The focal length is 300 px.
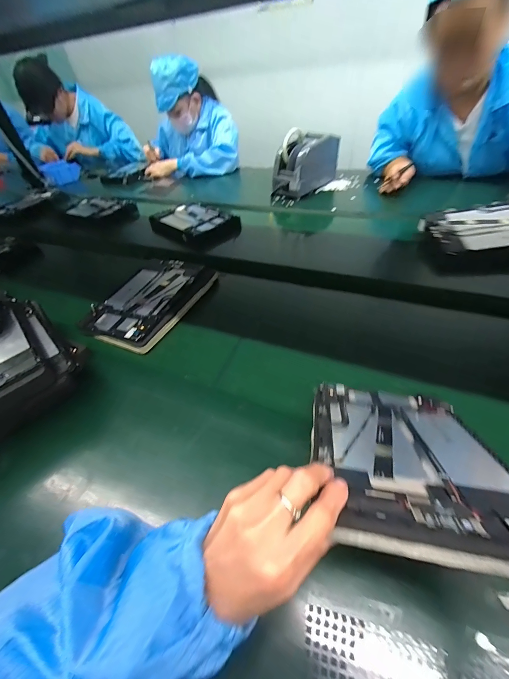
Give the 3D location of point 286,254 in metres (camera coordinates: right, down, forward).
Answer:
(0.119, -0.318, 1.112)

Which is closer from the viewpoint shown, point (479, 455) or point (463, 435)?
point (479, 455)

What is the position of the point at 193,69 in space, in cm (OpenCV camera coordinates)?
(-23.0, -102.0, 112.6)

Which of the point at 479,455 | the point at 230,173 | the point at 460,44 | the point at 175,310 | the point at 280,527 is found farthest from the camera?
the point at 230,173

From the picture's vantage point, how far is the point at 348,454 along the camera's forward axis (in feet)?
0.814

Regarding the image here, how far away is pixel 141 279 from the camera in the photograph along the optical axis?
62.4 cm

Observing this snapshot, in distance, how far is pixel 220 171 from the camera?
1.166 m

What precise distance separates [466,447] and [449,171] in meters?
0.933

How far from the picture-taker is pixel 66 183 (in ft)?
4.519

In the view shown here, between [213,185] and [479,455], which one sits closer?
[479,455]

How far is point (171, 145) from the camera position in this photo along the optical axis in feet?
4.501

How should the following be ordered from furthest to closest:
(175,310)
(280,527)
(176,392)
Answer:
(175,310), (176,392), (280,527)

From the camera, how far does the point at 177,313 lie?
1.816 feet

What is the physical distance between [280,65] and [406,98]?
1271mm

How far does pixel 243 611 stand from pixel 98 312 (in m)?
0.527

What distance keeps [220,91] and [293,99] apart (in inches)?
17.26

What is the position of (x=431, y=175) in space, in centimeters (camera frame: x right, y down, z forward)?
(53.4, -49.7, 90.4)

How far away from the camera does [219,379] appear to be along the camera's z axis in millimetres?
452

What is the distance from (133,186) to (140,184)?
31mm

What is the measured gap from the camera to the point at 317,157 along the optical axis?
87.8cm

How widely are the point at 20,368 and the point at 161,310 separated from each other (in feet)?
0.777

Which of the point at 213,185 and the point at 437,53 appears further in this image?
the point at 213,185

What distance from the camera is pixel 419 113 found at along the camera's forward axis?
0.834 meters
